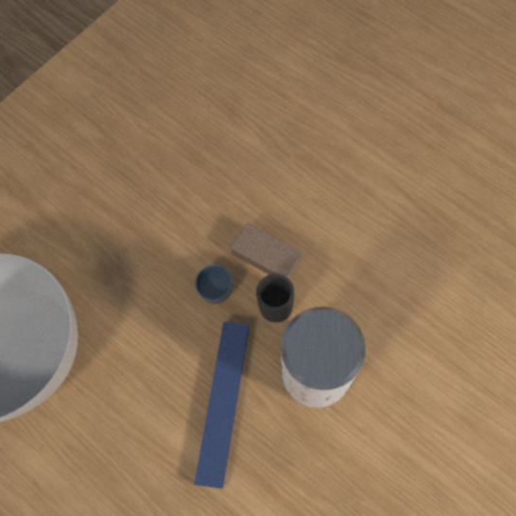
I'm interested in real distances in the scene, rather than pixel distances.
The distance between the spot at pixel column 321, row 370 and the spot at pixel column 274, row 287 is 14.9 centimetres.
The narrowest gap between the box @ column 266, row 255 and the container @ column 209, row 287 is 2.1 centimetres.
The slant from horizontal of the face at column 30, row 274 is 74°.
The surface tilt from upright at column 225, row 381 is 90°.
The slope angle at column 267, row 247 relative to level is 0°.
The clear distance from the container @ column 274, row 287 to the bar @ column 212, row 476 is 1.7 centimetres.
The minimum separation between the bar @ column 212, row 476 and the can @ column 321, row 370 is 3.8 centimetres.
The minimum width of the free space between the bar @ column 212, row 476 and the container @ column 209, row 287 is 2.0 centimetres.
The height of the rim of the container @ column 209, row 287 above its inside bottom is 1.5 centimetres.
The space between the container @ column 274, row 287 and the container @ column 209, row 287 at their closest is 2.8 centimetres.
